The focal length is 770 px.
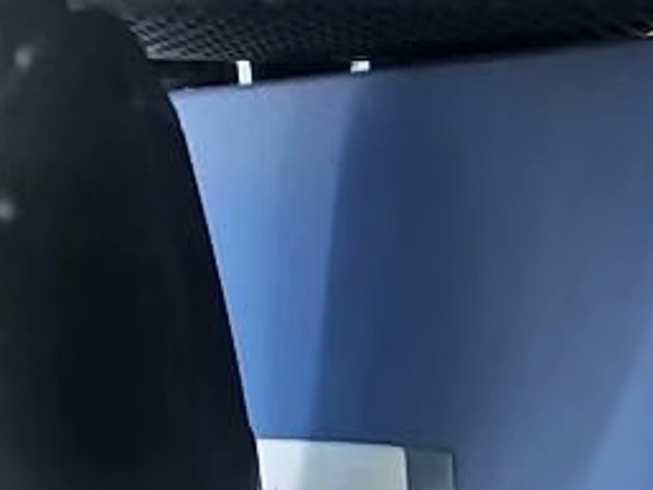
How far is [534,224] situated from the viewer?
0.296ft

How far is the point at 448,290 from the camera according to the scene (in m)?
0.098

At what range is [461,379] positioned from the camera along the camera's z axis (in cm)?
9.9

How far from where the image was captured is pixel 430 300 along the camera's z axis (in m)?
0.100

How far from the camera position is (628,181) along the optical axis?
0.280 ft

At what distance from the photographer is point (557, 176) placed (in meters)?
0.086

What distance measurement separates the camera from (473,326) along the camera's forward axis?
9.7cm

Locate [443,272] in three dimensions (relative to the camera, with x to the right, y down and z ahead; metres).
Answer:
(0.015, 0.004, 0.098)

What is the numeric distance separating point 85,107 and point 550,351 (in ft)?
0.202

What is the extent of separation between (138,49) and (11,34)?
0.036 ft

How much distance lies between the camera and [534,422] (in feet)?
0.302

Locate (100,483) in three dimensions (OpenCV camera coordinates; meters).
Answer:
(-0.016, 0.017, 0.056)

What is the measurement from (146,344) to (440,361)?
0.050 metres

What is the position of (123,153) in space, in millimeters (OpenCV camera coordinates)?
(-14, -6, 57)

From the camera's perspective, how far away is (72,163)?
0.173 ft

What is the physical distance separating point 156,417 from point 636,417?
54 mm
